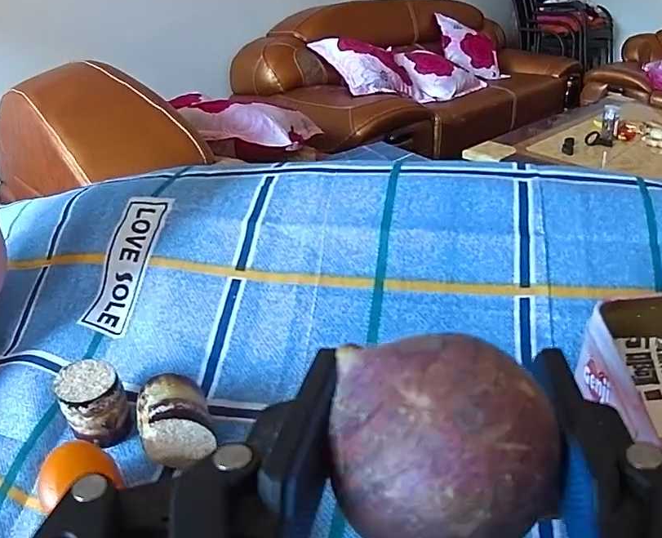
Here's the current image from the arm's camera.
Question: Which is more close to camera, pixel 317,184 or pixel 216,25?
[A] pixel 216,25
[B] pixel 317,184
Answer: B

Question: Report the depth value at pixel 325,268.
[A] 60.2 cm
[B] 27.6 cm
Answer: B

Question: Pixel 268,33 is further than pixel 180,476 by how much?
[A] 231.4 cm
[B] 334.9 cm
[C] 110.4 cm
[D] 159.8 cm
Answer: A

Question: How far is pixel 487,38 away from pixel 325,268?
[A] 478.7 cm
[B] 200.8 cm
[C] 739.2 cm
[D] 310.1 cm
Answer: D

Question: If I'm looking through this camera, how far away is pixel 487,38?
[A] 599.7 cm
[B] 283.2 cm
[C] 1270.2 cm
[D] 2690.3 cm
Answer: B

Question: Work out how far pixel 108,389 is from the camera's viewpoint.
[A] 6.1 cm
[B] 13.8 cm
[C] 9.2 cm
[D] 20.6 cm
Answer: D

